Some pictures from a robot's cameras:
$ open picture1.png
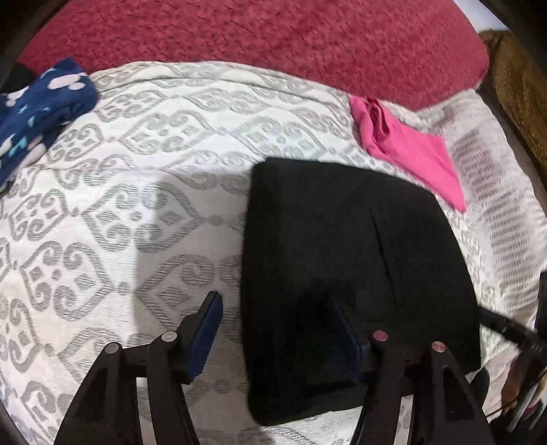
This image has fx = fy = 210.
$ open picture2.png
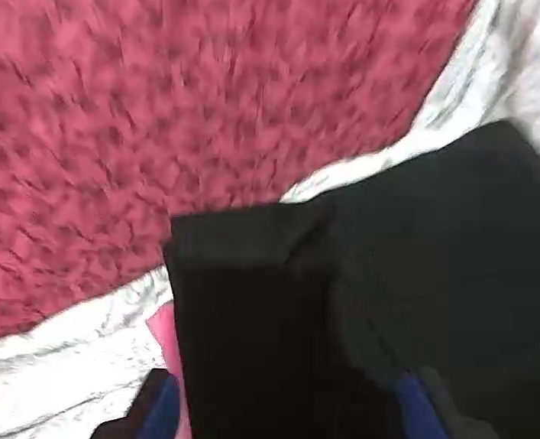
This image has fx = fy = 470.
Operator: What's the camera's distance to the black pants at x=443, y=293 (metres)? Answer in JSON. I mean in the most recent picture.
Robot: {"result_m": 0.240}
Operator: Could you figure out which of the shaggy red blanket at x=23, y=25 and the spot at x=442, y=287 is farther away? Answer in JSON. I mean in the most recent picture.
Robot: {"result": "spot at x=442, y=287"}
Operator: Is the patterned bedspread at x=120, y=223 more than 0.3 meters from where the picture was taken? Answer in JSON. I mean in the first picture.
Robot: {"result": false}
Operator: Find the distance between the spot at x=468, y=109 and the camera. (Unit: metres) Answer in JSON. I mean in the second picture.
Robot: {"result_m": 0.343}
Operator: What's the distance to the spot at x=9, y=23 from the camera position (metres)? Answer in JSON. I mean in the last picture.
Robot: {"result_m": 0.201}
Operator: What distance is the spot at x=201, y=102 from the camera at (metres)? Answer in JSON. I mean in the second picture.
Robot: {"result_m": 0.272}
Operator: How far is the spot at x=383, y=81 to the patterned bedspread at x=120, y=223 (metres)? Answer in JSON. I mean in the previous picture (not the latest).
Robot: {"result_m": 0.503}
